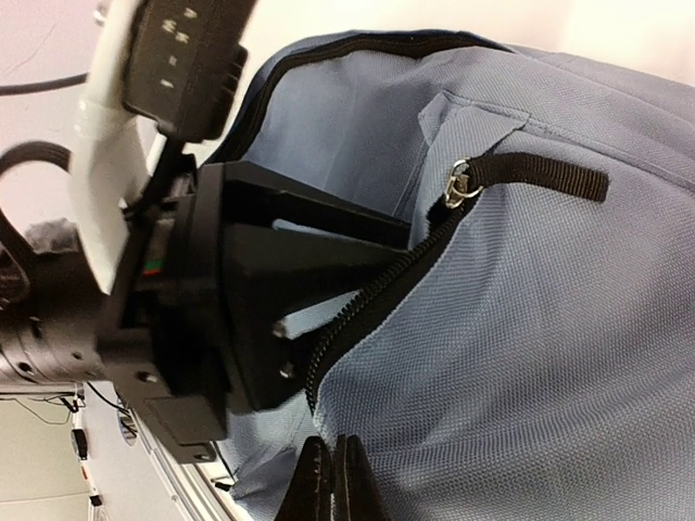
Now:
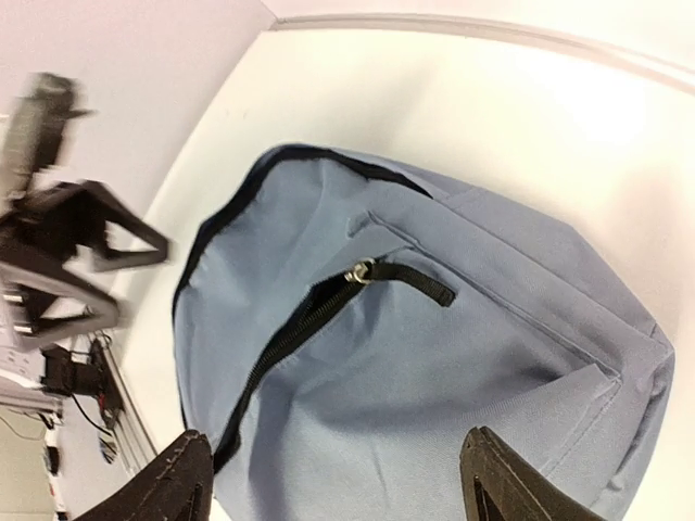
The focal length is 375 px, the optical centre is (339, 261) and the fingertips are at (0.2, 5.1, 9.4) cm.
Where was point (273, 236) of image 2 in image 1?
[296, 171]
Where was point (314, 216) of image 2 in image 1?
[352, 128]
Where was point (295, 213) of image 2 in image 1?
[323, 131]
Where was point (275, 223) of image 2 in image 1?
[295, 152]
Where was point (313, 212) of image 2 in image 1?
[348, 123]
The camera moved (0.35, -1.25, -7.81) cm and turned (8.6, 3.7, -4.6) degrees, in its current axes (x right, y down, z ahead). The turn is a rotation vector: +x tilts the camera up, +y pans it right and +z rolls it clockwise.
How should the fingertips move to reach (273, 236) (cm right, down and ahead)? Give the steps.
Same point in image 1: (296, 171)
Lens distortion: too large to triangulate
Estimated depth: about 32.5 cm
Right of the camera = (x - centre x) * depth / focal length = (273 - 339) * 32.5 / 375 = -5.7 cm
Down from the camera = (y - centre y) * depth / focal length = (236 - 261) * 32.5 / 375 = -2.2 cm
Offset = (right, down, depth) - fingertips = (-5.7, -2.2, 32.5) - (0.2, 5.1, 9.4) = (-5.9, -7.3, 23.1) cm
Is that point where the fingertips would close? no
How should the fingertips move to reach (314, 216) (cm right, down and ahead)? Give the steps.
Same point in image 1: (352, 128)
Lens distortion: too large to triangulate
Estimated depth: about 29.3 cm
Right of the camera = (x - centre x) * depth / focal length = (314 - 339) * 29.3 / 375 = -2.0 cm
Down from the camera = (y - centre y) * depth / focal length = (216 - 261) * 29.3 / 375 = -3.5 cm
Offset = (right, down, depth) - fingertips = (-2.0, -3.5, 29.3) - (0.2, 5.1, 9.4) = (-2.2, -8.6, 19.9) cm
Is that point where the fingertips would close? no
